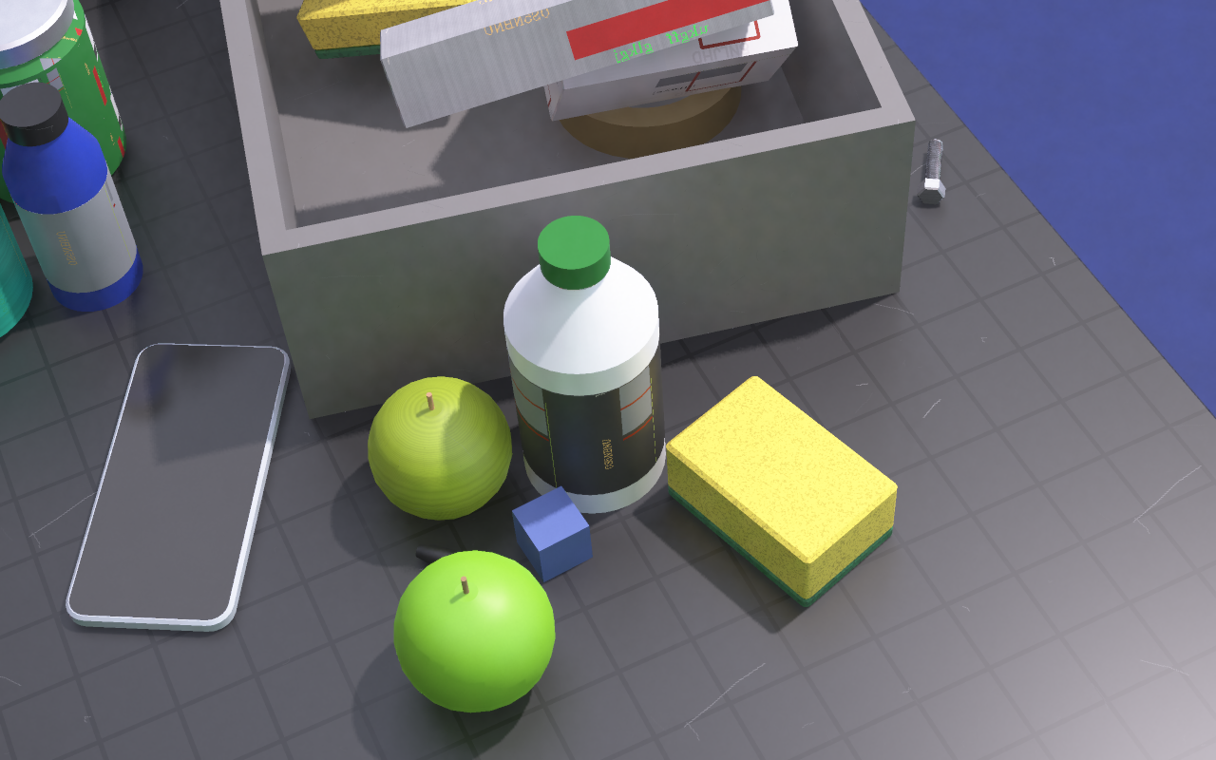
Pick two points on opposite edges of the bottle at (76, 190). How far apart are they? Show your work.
Real span ~ 4.8 cm
Edges: (19, 214), (111, 177)
Apparent span = sqrt((111 - 19)**2 + (214 - 177)**2) = 99 px
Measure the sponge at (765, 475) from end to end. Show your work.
Real span ~ 9.7 cm
Edges: (698, 418), (864, 558)
Apparent span = sqrt((864 - 698)**2 + (558 - 418)**2) = 217 px
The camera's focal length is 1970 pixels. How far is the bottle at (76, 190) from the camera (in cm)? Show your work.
Distance from the camera = focal length * real span / apparent span = 1970 * 4.8 / 99 = 95.5 cm
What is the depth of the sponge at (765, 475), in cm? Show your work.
Distance from the camera = focal length * real span / apparent span = 1970 * 9.7 / 217 = 88.1 cm
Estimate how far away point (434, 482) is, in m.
0.879
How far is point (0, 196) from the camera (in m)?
1.056
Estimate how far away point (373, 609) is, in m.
0.893
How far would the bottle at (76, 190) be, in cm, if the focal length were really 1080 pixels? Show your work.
Distance from the camera = focal length * real span / apparent span = 1080 * 4.8 / 99 = 52.4 cm
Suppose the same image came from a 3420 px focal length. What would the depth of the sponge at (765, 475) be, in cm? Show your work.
Distance from the camera = focal length * real span / apparent span = 3420 * 9.7 / 217 = 152.9 cm
